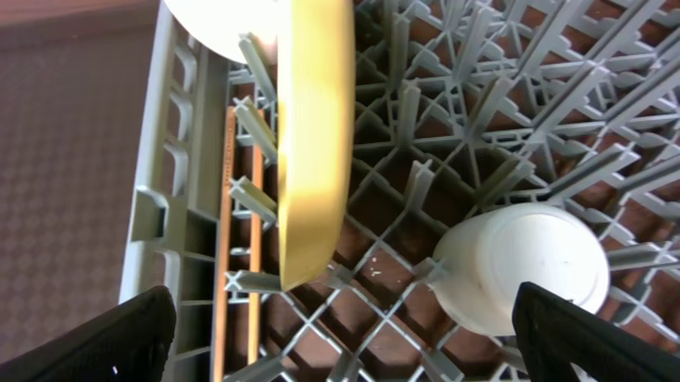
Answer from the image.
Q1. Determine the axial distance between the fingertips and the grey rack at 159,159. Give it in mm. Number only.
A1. 124

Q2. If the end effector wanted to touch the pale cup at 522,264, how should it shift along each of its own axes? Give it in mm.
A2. right by 82, then down by 22, then forward by 53

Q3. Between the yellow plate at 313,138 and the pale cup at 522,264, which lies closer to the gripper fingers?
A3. yellow plate

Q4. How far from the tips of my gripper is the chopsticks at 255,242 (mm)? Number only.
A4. 177

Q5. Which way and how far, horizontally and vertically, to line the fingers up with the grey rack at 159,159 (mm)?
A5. left by 108, then up by 1

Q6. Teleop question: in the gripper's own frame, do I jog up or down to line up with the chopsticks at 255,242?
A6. down

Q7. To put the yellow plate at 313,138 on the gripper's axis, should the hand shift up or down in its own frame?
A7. up

